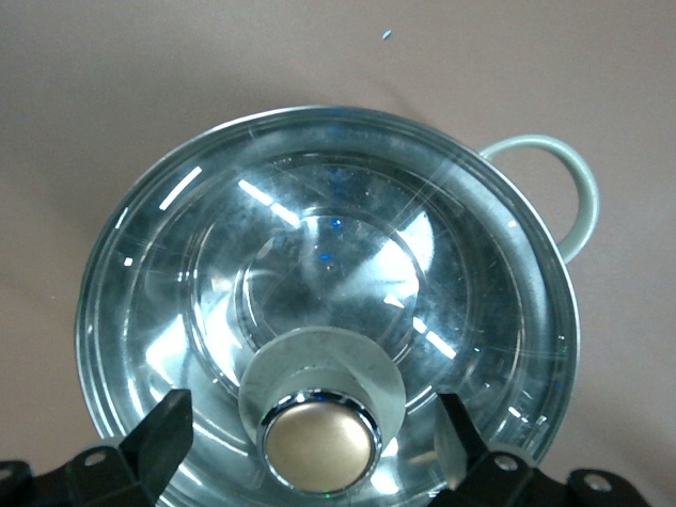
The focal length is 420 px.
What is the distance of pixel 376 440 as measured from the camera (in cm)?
14.7

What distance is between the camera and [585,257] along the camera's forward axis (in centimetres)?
31.9

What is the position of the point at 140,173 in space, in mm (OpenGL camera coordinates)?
(-148, 60, -310)

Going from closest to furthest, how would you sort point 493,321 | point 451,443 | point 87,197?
point 451,443 → point 493,321 → point 87,197

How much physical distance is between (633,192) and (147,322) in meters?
0.35

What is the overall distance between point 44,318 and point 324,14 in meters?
0.32

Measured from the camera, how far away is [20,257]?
12.87 inches

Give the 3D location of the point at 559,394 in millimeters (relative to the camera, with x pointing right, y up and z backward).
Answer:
(105, -67, -194)

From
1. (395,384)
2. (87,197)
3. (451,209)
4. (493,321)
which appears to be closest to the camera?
(395,384)

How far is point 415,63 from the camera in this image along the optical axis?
0.954ft

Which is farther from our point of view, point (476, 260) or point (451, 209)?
point (476, 260)

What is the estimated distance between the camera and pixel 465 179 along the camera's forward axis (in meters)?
0.18

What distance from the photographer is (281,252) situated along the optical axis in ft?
0.93

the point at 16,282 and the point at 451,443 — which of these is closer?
the point at 451,443

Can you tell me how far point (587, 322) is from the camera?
33.1 centimetres

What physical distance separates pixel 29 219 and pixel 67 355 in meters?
0.12

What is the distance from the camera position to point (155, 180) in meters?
0.18

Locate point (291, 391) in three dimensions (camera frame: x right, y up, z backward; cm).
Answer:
(-1.7, -5.0, -15.0)

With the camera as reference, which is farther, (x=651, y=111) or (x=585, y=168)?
(x=651, y=111)

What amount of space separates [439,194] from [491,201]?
0.082 ft

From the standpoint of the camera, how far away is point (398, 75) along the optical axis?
293 millimetres

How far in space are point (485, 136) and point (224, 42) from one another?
197mm

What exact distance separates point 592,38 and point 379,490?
0.33 m
